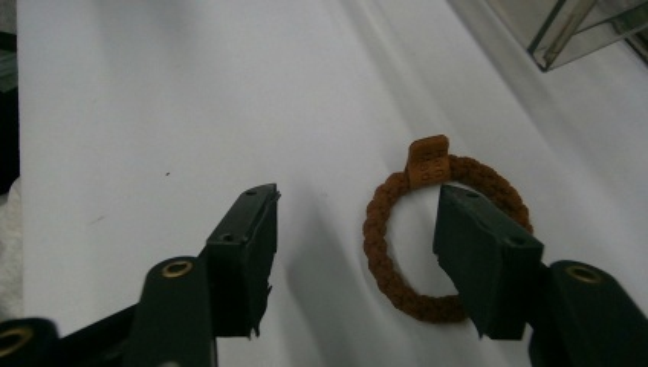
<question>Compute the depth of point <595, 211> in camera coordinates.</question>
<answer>10.7 centimeters</answer>
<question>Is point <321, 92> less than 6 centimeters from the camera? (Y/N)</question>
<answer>N</answer>
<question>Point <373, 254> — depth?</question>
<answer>10.6 centimeters</answer>
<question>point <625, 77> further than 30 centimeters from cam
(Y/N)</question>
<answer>N</answer>
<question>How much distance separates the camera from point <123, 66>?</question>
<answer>15.2 centimeters</answer>
